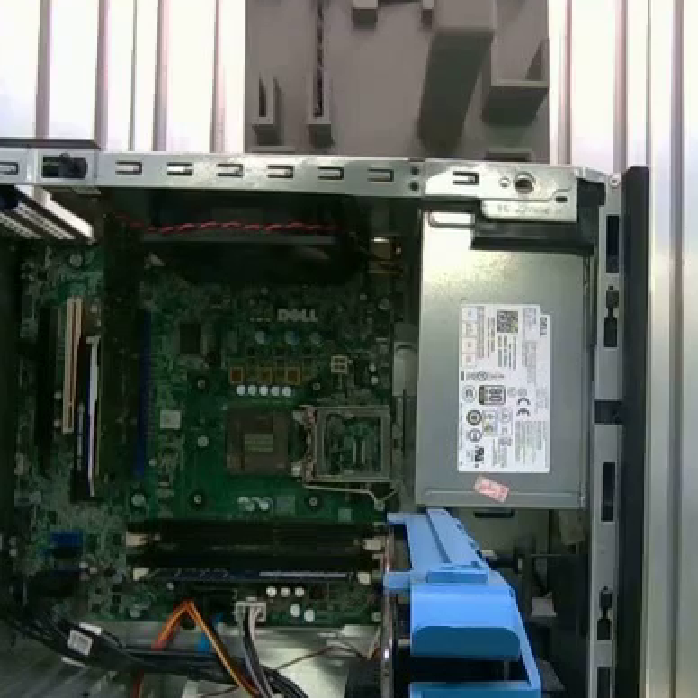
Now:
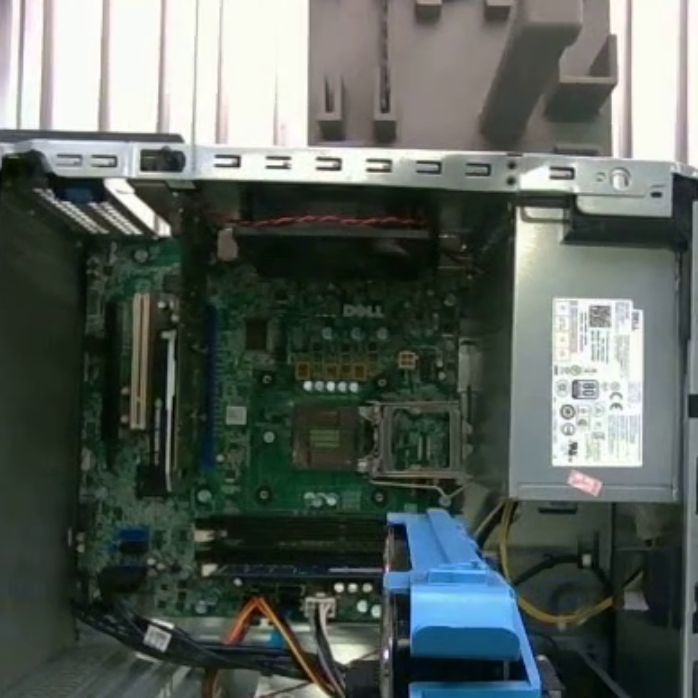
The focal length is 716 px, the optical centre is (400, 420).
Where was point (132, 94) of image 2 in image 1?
[70, 98]
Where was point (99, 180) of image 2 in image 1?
[8, 187]
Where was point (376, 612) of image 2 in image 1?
[309, 616]
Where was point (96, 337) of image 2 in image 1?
[30, 341]
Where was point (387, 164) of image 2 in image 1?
[289, 170]
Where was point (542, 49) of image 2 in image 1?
[460, 53]
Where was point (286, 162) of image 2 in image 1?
[188, 169]
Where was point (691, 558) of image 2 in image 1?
[596, 565]
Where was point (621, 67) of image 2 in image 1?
[558, 70]
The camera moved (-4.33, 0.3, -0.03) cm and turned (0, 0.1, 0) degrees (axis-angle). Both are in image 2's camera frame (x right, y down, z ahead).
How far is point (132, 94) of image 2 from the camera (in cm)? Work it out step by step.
Same point in image 1: (70, 98)
Lens distortion: small
With the camera's turn undone = (70, 98) rotated by (0, -0.1, 0) degrees = (68, 98)
Disparity in x = 68 - 132 = -64 px
Pixels from centre = 68 - 400 = -332 px
Depth = (focal length * move right - pixels from centre * move ahead) / disparity = (716 * (-4.33) - (-332) * (-0.03)) / (-64) = (-3100.28 - 9.96) / (-64) = -3110.24 / (-64) = 48.6 cm
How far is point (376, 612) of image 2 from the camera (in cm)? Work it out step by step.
Same point in image 1: (309, 616)
Lens distortion: small
With the camera's turn undone = (309, 616) rotated by (0, -0.1, 0) degrees = (308, 616)
Disparity in x = 308 - 376 = -68 px
Pixels from centre = 308 - 400 = -92 px
Depth = (focal length * move right - pixels from centre * move ahead) / disparity = (716 * (-4.33) - (-92) * (-0.03)) / (-68) = (-3100.28 - 2.76) / (-68) = -3103.04 / (-68) = 45.6 cm
